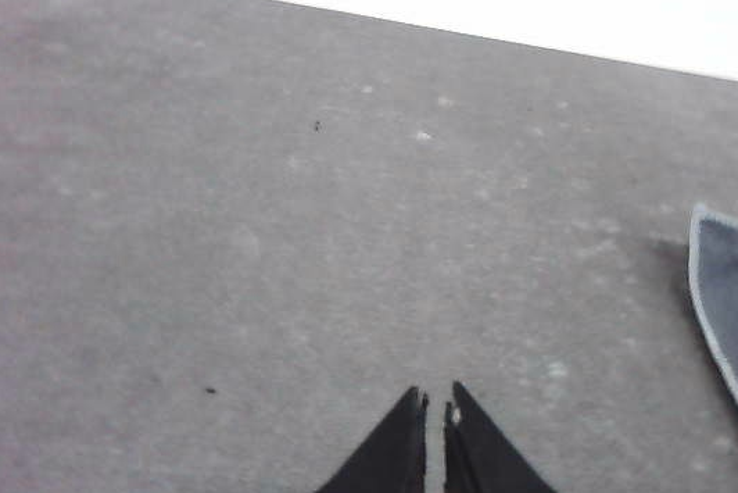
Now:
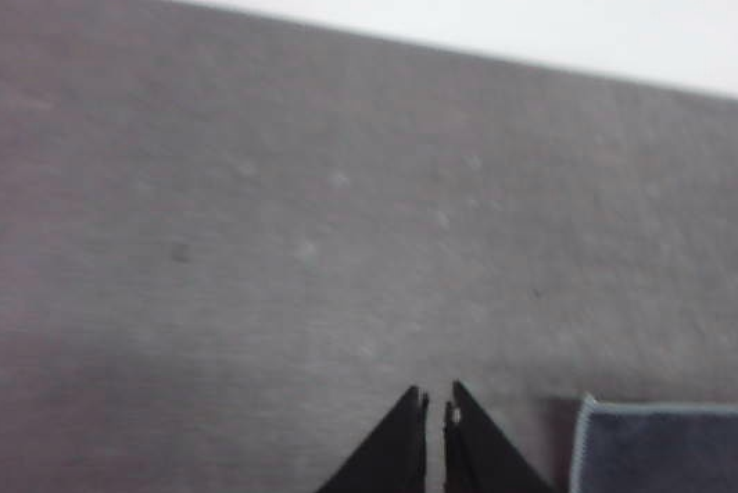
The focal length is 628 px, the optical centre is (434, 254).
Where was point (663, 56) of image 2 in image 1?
[728, 47]
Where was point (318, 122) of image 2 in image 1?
[423, 70]
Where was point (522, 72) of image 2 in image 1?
[598, 62]
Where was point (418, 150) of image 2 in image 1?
[511, 92]
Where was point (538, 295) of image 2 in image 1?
[635, 180]
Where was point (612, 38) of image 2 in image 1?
[680, 29]
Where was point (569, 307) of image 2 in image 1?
[665, 190]
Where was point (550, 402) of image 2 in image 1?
[656, 242]
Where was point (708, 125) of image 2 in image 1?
out of view
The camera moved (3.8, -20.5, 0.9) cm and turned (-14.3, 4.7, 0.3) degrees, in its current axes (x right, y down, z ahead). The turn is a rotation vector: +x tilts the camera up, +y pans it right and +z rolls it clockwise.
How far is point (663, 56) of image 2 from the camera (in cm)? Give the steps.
Same point in image 1: (728, 47)
Lens distortion: small
With the camera's turn undone = (728, 47) rotated by (14.3, -4.7, -0.3) degrees = (697, -136)
Shift in y = -136 - 56 = -192 px
Pixels from centre = -136 - 254 = -390 px
Depth = (focal length * move down - pixels from centre * move ahead) / shift = (628 * (-20.5) - (-390) * 0.9) / (-192) = (-12874 - (-351)) / (-192) = -12523 / (-192) = 65.2 cm
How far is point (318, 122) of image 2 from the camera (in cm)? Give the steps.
Same point in image 1: (423, 70)
Lens distortion: small
With the camera's turn undone = (423, 70) rotated by (14.3, -4.7, -0.3) degrees = (365, -119)
Shift in y = -119 - 122 = -241 px
Pixels from centre = -119 - 254 = -373 px
Depth = (focal length * move down - pixels from centre * move ahead) / shift = (628 * (-20.5) - (-373) * 0.9) / (-241) = (-12874 - (-335.7)) / (-241) = -12538.3 / (-241) = 52.0 cm
